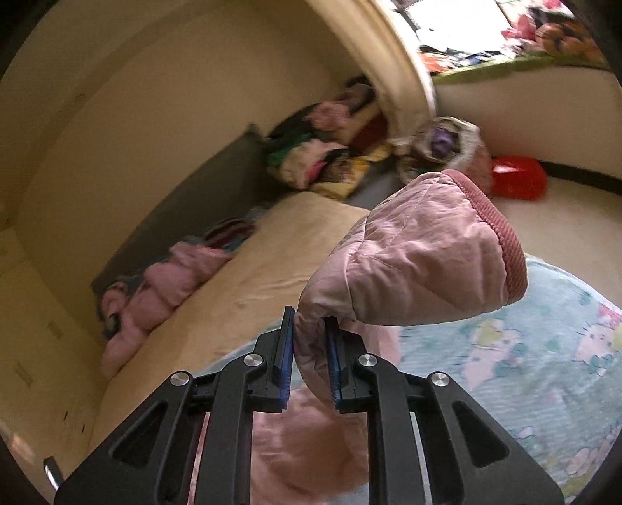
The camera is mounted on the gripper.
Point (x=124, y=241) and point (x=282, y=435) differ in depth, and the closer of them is point (x=282, y=435).
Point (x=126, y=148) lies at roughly 5 ft from the camera.
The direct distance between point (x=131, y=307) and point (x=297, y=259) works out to 4 ft.
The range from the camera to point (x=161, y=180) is 6 ft.
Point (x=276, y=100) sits 6 ft from the camera.
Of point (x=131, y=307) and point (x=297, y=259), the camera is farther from point (x=131, y=307).
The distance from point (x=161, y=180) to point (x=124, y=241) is 2 ft.
